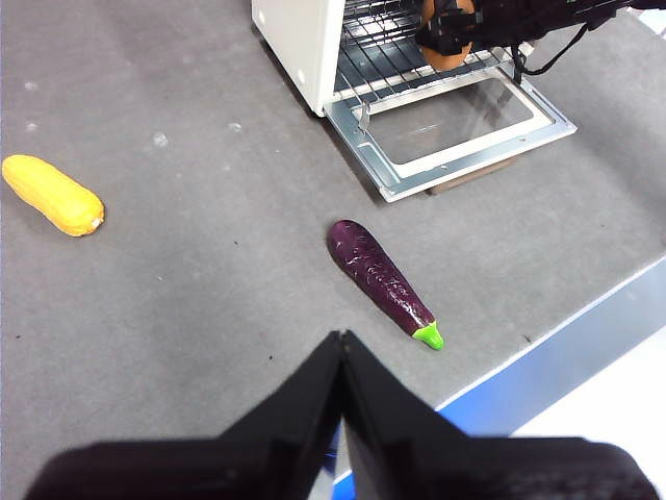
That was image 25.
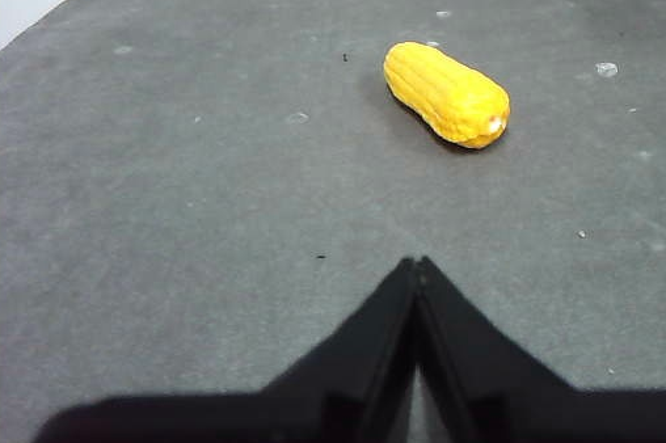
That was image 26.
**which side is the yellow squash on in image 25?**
Left

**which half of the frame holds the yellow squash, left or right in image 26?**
Right

